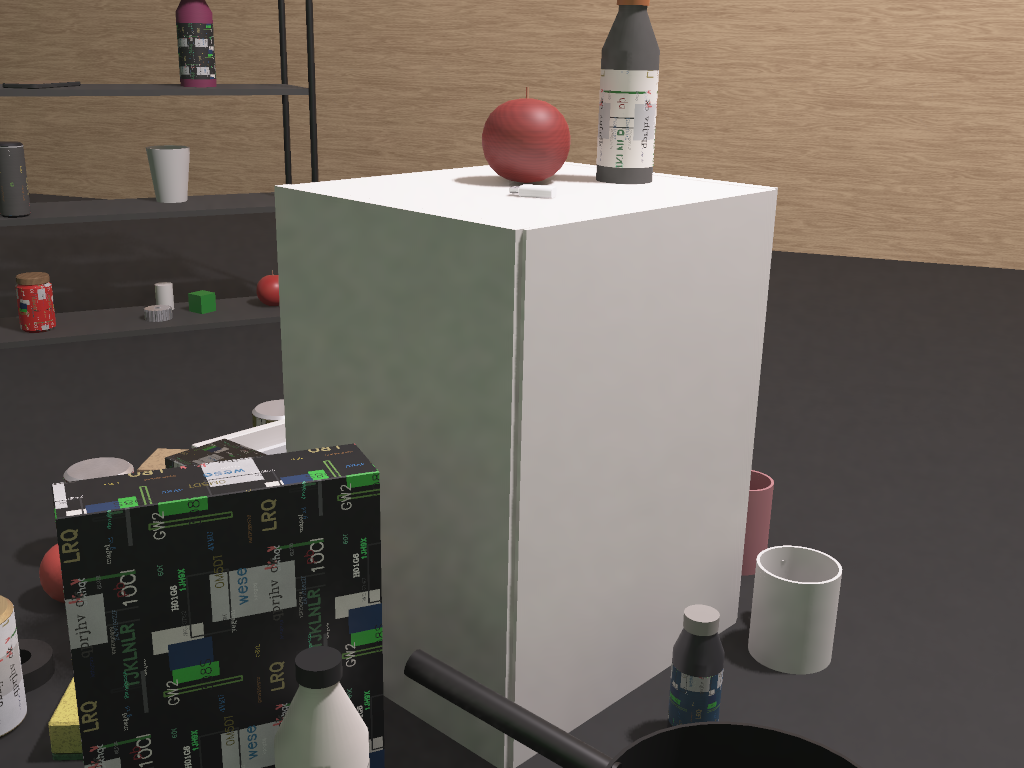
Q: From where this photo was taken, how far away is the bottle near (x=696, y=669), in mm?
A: 919 mm
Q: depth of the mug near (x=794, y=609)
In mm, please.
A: 1037 mm
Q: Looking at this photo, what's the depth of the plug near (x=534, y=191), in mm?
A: 922 mm
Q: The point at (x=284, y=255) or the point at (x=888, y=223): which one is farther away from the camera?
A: the point at (x=888, y=223)
